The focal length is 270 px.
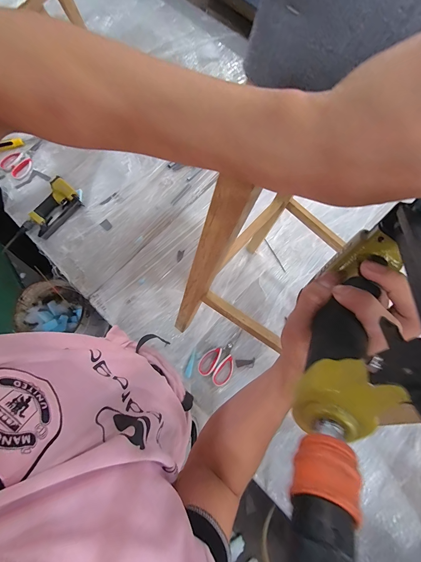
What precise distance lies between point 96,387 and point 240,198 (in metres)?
0.249

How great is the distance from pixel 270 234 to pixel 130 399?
704mm

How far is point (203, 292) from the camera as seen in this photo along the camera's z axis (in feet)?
1.659

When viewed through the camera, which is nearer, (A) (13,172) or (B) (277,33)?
(B) (277,33)

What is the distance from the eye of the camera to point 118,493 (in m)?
0.212

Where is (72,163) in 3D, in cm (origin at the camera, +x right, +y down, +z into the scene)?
(-50.3, -42.7, 98.5)

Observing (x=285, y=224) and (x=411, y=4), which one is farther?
(x=285, y=224)

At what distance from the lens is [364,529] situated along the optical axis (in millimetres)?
725

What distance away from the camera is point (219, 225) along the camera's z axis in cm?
34.2

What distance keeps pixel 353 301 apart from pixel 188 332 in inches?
26.78

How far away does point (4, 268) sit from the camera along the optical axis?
1.543 metres

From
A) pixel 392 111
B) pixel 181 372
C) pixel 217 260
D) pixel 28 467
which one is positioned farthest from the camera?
pixel 181 372

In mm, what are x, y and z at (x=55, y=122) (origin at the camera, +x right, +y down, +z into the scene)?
(-104, -106, 181)

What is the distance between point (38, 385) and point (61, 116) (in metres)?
0.198

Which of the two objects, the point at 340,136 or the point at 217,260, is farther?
the point at 217,260

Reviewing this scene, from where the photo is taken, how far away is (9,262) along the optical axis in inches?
61.43

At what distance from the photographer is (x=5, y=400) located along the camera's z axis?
18.2cm

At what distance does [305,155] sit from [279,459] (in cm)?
82.1

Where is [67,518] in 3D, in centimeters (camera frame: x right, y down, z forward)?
(-9.1, 15.1, 17.3)

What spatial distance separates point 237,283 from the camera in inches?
34.15

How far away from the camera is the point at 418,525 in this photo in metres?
0.693

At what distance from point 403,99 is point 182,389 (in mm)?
580

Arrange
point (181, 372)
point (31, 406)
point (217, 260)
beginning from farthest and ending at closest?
point (181, 372), point (217, 260), point (31, 406)
